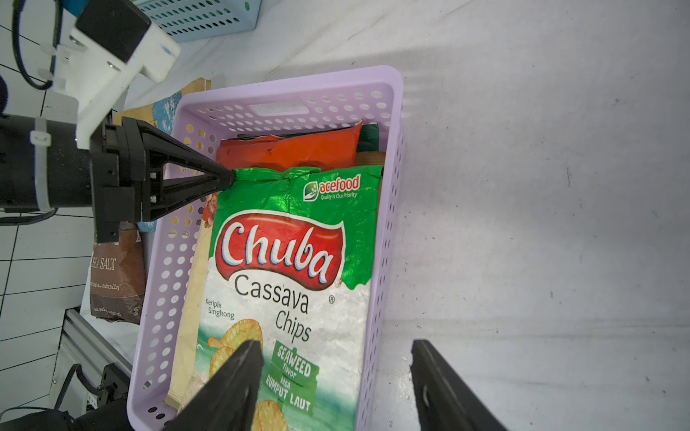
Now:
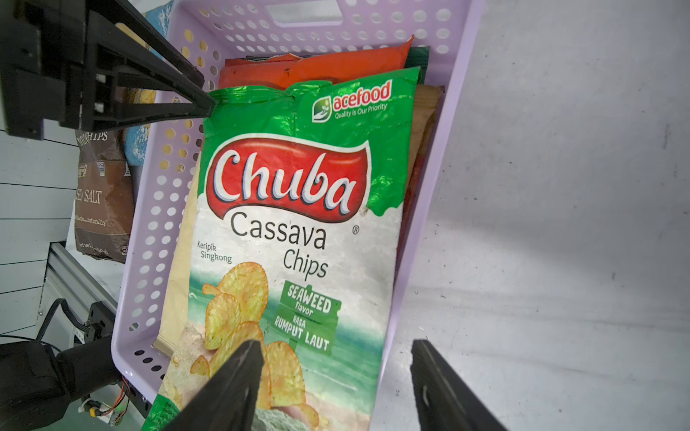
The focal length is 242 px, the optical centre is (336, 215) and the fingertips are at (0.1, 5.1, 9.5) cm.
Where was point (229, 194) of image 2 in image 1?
[234, 259]
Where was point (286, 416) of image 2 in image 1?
out of view
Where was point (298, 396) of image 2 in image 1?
out of view
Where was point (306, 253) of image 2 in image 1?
[294, 316]
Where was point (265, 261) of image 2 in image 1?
[261, 319]
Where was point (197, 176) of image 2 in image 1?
[206, 242]
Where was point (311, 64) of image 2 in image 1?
[288, 145]
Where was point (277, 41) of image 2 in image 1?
[261, 124]
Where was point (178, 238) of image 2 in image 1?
[186, 297]
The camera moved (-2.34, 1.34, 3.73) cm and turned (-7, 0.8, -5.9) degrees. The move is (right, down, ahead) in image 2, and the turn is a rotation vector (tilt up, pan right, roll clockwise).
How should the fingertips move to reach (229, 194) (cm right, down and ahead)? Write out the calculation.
In image 1: (234, 259)
Lens distortion: small, but non-square pixels can throw off triangulation
Estimated depth ~ 19.6 cm
Right of the camera = (x - centre x) * depth / focal length = (229 - 336) * 19.6 / 242 = -8.7 cm
Down from the camera = (y - centre y) * depth / focal length = (194 - 215) * 19.6 / 242 = -1.7 cm
From the fingertips = (right, down, depth) - fingertips = (-8.7, -1.7, 19.6) - (0.1, 5.1, 9.5) = (-8.8, -6.8, 10.1) cm
Between the fingers? no
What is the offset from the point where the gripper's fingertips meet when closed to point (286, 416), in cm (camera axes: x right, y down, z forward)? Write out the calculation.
In image 1: out of view, so can't triangulate
Estimated depth ~ 16.0 cm
Right of the camera ~ -3.3 cm
Down from the camera ~ 12.4 cm
From the fingertips = (right, down, depth) - fingertips = (-3.3, 12.4, 16.0) - (0.1, 5.1, 9.5) = (-3.4, 7.3, 6.5) cm
Between the fingers? no
